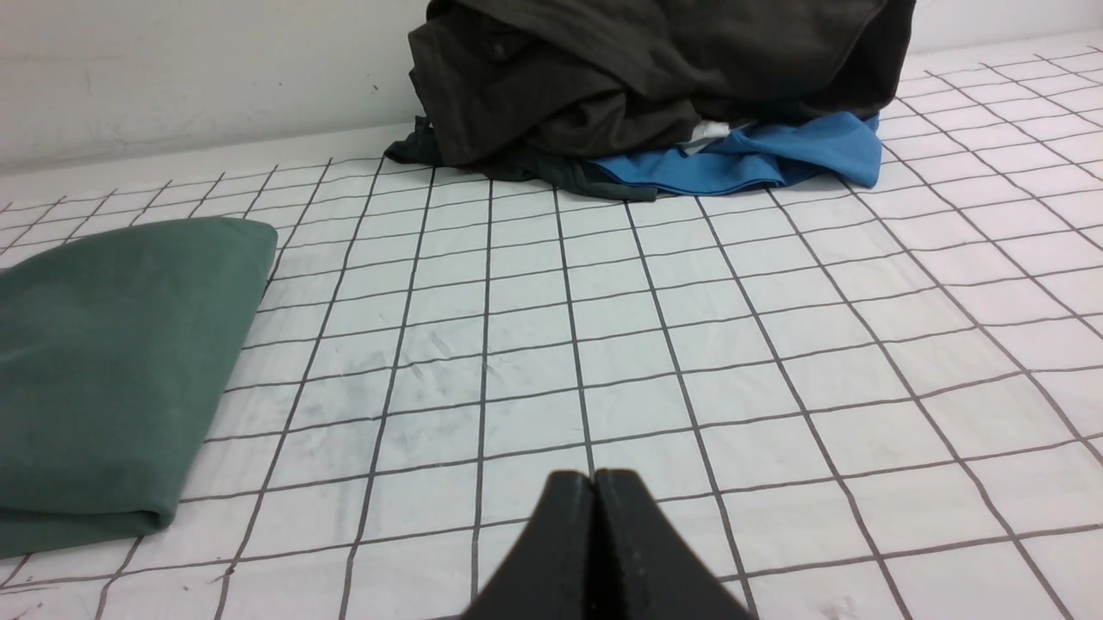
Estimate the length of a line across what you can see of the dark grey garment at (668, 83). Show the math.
Real span: about 36.2 cm
Opposite edges: (413, 83), (898, 83)
Span in the image = 898 - 413 = 485 px
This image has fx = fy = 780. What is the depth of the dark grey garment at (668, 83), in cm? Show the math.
Depth = focal length * real span / span in the image = 780 * 36.2 / 485 = 58.2 cm
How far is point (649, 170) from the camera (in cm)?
54.7
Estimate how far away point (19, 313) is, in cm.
39.1
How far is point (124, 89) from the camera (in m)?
0.753
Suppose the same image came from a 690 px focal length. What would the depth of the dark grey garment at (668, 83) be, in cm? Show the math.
Depth = focal length * real span / span in the image = 690 * 36.2 / 485 = 51.5 cm
